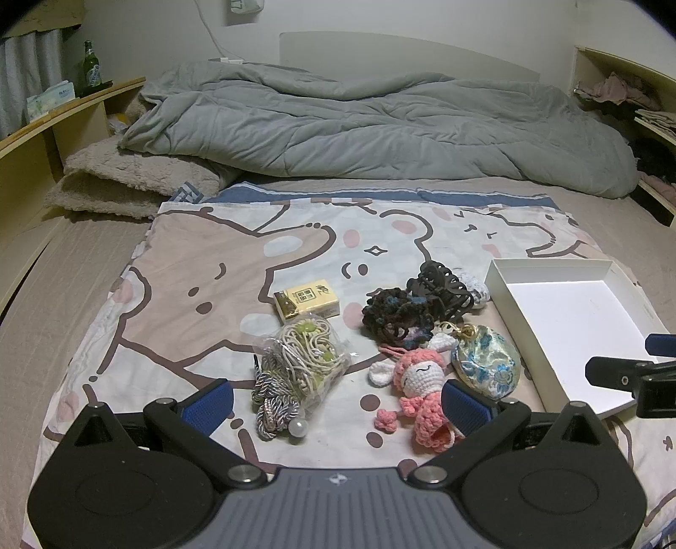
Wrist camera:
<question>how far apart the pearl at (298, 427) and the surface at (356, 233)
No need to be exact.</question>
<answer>about 356 millimeters</answer>
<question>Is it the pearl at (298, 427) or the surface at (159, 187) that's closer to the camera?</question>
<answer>the pearl at (298, 427)</answer>
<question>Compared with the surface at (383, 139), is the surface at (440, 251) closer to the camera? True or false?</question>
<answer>true</answer>
